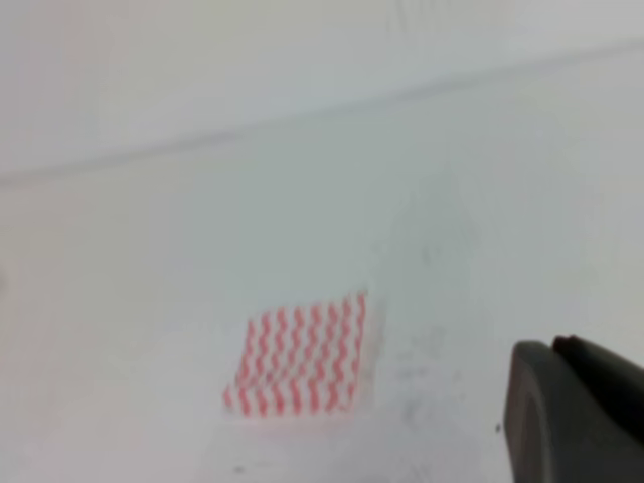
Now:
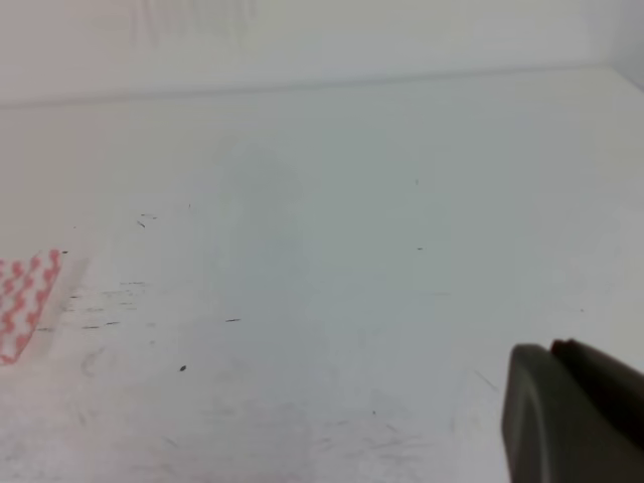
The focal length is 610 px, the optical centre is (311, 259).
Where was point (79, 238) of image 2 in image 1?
[375, 280]
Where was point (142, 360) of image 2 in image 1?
[455, 417]
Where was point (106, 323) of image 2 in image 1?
[416, 374]
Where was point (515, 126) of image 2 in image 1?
out of view
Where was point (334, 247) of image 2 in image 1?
[633, 292]
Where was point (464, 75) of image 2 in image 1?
out of view
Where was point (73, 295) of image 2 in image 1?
[382, 342]
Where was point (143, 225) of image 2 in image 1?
[429, 265]
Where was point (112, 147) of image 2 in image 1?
[384, 174]
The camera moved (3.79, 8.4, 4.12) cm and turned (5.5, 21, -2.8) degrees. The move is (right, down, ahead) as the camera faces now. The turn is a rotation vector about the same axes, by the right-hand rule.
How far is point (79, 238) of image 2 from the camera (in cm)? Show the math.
Same point in image 1: (375, 280)
Lens distortion: small
Without the rotation = (375, 280) rotated by (-5.5, -21, 2.8) degrees = (144, 339)
Shift in y = 339 - 238 = 101 px
Pixels from centre = 339 - 259 = 80 px
Depth = (focal length · move down - pixels from centre · move ahead) / shift = (610 · 8.4 - 80 · 4.12) / 101 = (5124 - 329.6) / 101 = 4794.4 / 101 = 47.5 cm
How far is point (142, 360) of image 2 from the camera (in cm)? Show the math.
Same point in image 1: (455, 417)
Lens distortion: small
Without the rotation = (455, 417) rotated by (-5.5, -21, 2.8) degrees = (220, 480)
Shift in y = 480 - 360 = 120 px
Pixels from centre = 480 - 259 = 221 px
Depth = (focal length · move down - pixels from centre · move ahead) / shift = (610 · 8.4 - 221 · 4.12) / 120 = (5124 - 910.52) / 120 = 4213.48 / 120 = 35.1 cm
